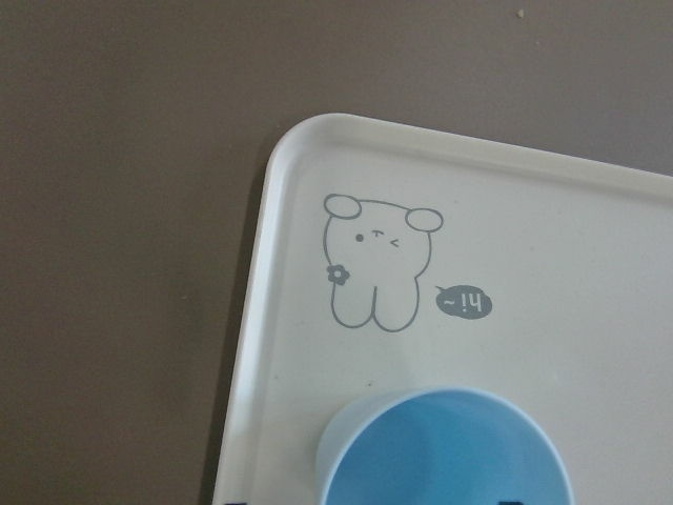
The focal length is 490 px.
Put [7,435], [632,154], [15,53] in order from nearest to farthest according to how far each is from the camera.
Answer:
[7,435], [15,53], [632,154]

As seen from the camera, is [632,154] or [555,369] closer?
[555,369]

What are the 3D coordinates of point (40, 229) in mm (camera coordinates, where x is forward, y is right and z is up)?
(214, -130, 11)

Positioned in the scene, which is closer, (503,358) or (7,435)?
(7,435)

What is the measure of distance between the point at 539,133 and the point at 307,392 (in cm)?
18.3

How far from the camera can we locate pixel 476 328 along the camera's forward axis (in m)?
0.237

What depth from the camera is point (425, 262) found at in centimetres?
23.9

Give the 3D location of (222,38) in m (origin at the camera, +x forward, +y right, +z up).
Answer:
(0.244, -0.057, 0.108)

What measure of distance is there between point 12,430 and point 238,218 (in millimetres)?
128

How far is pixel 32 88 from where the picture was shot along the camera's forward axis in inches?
8.83

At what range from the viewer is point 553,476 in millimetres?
229

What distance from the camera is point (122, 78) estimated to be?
232 mm

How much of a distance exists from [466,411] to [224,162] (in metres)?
0.164

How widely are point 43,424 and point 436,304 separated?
0.586 ft

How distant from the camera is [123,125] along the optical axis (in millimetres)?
228

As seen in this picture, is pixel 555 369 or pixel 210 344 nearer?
pixel 210 344

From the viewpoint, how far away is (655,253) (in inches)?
10.26

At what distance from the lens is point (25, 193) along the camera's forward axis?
0.708ft

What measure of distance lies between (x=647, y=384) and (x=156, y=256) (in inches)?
9.77

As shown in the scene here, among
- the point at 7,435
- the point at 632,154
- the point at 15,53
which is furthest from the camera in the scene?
the point at 632,154

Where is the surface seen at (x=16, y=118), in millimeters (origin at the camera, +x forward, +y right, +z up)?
(221, -145, 62)

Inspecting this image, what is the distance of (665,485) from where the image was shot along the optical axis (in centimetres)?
23.8

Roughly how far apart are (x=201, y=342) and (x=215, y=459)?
0.050 m
